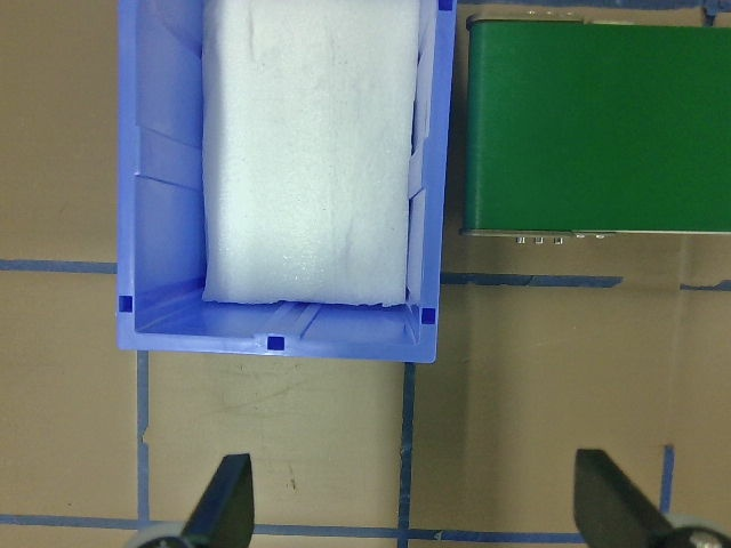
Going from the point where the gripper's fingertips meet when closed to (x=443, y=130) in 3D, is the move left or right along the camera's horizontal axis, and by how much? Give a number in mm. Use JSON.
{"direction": "right", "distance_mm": 33}

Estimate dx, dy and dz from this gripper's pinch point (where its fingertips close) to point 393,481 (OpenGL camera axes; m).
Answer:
(0.010, -0.130, -0.324)

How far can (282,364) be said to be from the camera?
476 millimetres

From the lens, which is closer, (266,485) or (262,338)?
(262,338)

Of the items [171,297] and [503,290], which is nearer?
[171,297]

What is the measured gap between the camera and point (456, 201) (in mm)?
460

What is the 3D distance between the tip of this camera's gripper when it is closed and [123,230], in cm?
25.2

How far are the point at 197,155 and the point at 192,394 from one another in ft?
0.695

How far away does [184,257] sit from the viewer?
15.97 inches

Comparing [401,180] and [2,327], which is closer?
[401,180]

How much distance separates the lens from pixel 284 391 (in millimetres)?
478

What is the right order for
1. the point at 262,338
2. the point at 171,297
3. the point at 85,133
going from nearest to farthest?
the point at 262,338
the point at 171,297
the point at 85,133

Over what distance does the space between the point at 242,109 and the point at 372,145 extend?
0.354 ft

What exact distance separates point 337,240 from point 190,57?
17.8 cm

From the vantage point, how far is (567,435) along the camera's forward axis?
481 mm

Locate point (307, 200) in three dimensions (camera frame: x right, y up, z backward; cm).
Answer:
(-4.9, 6.1, -42.8)

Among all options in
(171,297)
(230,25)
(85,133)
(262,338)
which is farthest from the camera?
(85,133)

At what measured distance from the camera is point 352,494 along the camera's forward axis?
0.485 meters

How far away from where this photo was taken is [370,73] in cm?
42.0

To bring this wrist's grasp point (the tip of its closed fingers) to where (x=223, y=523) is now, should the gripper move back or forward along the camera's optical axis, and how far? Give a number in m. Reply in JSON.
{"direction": "back", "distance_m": 0.043}

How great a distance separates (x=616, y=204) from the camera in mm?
388

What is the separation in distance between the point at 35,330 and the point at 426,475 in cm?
37.6

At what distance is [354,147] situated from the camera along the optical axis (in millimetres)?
425

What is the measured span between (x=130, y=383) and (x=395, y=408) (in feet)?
0.788

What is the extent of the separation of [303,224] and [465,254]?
0.476ft

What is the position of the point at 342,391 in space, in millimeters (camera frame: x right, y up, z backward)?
(-24, -104, -477)

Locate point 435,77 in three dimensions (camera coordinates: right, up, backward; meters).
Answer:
(0.041, 0.121, -0.321)
